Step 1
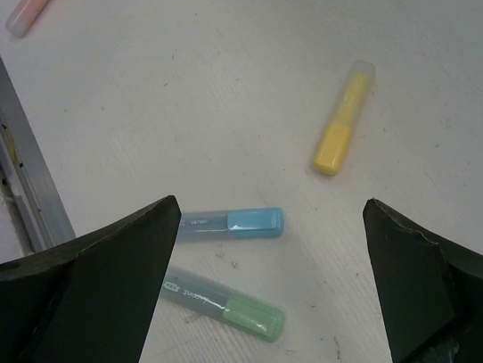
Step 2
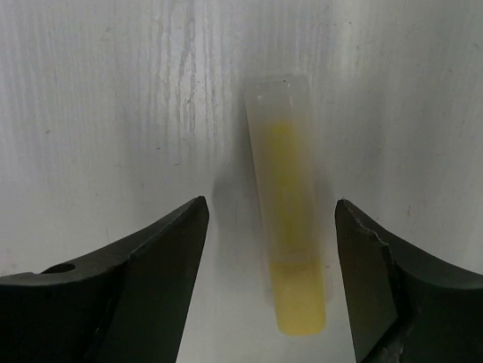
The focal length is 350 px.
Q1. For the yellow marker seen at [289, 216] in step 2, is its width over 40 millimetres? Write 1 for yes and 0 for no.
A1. 0

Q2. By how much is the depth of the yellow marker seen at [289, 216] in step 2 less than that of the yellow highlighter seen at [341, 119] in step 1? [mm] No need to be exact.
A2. 163

